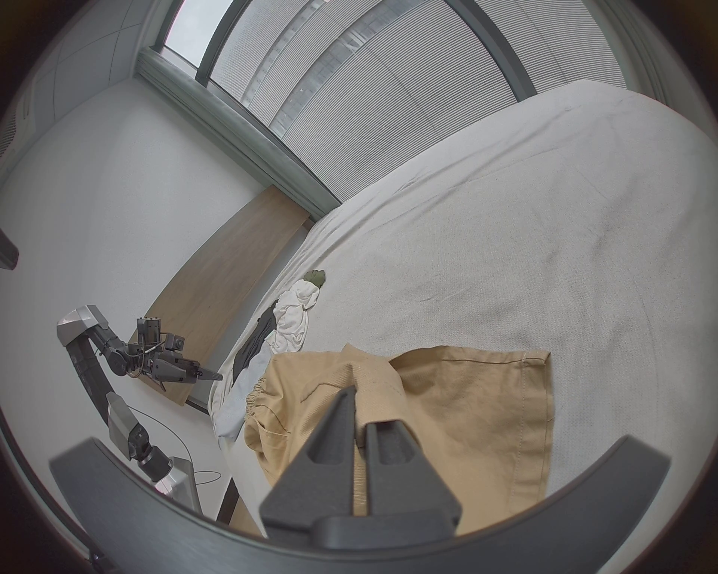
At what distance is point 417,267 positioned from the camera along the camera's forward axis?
1.075 feet

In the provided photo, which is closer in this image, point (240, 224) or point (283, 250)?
point (240, 224)

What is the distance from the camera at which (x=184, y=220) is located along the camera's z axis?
89.0cm

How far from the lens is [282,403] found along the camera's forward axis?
0.873 feet

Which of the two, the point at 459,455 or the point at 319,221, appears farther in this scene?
the point at 319,221

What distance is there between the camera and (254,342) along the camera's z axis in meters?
0.58

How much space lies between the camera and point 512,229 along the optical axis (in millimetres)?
226

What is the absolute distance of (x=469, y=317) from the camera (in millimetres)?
204

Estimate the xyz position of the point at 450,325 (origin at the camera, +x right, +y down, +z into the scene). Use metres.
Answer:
(0.111, 0.045, 0.217)

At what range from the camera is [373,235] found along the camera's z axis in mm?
548

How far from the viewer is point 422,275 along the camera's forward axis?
30.7 cm

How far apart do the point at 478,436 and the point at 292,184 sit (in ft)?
5.04

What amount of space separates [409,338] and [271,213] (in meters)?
1.36

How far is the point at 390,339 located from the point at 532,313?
182 millimetres

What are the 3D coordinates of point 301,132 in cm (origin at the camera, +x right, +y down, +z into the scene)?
(-40.1, -109.4, 110.5)

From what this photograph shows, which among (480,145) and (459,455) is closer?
(459,455)

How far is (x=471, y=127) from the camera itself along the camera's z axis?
0.62m

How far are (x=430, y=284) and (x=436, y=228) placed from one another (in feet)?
0.47

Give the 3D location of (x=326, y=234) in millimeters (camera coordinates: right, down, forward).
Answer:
(-164, -278, 976)

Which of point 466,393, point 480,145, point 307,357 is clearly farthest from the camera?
point 480,145

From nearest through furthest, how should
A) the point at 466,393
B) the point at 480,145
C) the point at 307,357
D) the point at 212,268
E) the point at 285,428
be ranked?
the point at 466,393
the point at 285,428
the point at 307,357
the point at 480,145
the point at 212,268

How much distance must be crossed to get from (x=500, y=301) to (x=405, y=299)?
14.4 centimetres

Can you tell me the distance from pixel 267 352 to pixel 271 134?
59.94 inches
